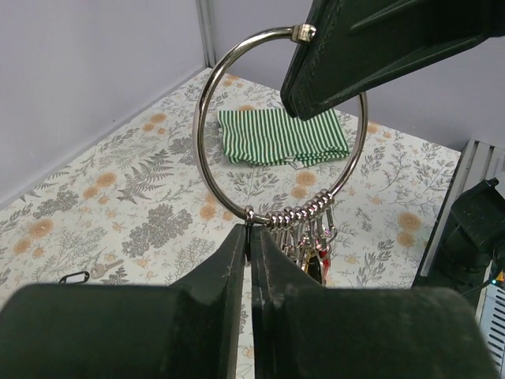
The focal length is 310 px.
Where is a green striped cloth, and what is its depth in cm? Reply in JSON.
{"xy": [267, 137], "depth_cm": 67.8}
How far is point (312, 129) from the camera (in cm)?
69.1
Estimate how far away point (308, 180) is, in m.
0.612
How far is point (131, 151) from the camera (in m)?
0.687
